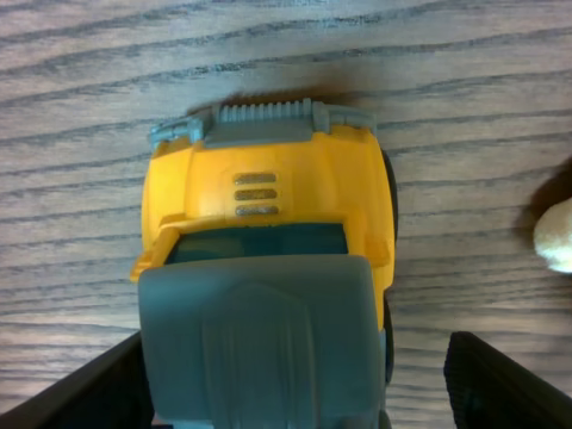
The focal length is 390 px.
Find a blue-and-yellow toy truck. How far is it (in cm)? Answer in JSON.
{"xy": [262, 272], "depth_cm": 6.0}
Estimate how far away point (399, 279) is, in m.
0.134
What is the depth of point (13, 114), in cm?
11.4
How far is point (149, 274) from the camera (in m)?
0.062
